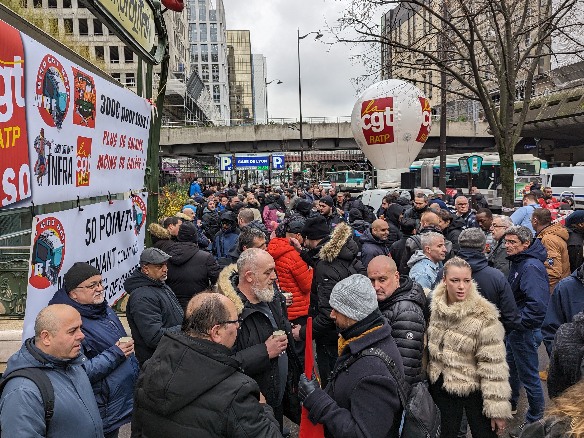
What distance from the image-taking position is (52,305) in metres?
2.37

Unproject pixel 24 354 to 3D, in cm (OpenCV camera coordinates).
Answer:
(-135, 68, 222)

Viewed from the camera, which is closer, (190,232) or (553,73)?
(190,232)

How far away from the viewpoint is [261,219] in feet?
29.9

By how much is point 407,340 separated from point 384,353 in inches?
24.8

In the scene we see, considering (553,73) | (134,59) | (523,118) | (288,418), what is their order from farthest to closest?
(134,59)
(553,73)
(523,118)
(288,418)

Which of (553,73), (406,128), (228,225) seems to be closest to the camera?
(228,225)

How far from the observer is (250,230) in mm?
4840

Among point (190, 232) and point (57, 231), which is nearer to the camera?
point (57, 231)

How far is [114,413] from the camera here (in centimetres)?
292

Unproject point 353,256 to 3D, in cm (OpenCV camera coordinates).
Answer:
(62, 37, 443)

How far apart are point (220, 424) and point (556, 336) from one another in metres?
2.20

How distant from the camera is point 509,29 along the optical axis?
1049 cm

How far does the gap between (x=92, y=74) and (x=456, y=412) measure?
381cm

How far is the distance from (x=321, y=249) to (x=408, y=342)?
1.62 m

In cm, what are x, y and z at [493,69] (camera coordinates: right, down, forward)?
(1079, -800, 2358)

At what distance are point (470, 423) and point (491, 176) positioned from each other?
27829mm

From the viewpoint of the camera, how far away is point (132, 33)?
4.03 metres

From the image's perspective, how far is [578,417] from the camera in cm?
166

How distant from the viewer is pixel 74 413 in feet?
7.45

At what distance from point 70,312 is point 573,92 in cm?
3587

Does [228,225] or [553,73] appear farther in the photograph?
[553,73]

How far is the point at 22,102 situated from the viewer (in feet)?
8.04
